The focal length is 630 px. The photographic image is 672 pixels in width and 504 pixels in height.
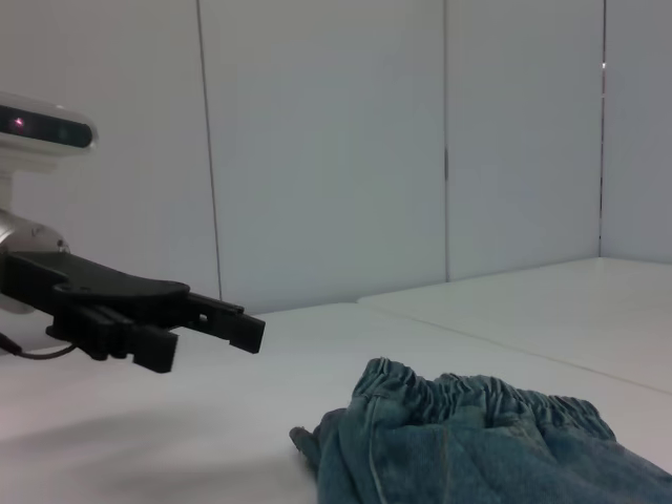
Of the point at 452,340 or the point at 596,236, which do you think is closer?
the point at 452,340

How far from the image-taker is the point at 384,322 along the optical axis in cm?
79.9

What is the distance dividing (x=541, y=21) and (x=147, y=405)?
0.897 meters

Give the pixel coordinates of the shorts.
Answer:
(473, 403)

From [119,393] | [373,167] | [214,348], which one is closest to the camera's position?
[119,393]

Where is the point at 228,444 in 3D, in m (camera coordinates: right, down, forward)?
(-0.081, 0.135, 0.453)

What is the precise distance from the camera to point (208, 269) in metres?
0.819

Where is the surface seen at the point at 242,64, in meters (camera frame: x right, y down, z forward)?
(-0.129, -0.242, 0.818)

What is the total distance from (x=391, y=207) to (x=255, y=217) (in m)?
0.223

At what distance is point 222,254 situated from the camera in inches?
32.61

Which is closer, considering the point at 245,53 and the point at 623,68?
the point at 245,53

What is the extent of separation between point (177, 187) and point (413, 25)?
0.429m

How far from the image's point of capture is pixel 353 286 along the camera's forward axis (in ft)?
3.093

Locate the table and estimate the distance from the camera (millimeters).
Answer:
(242, 410), 518 millimeters

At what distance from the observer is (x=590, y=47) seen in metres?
1.146

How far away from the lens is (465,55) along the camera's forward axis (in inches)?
39.50

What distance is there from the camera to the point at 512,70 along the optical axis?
1059 mm

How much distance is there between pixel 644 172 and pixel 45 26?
3.183ft

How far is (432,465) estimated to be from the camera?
343 mm
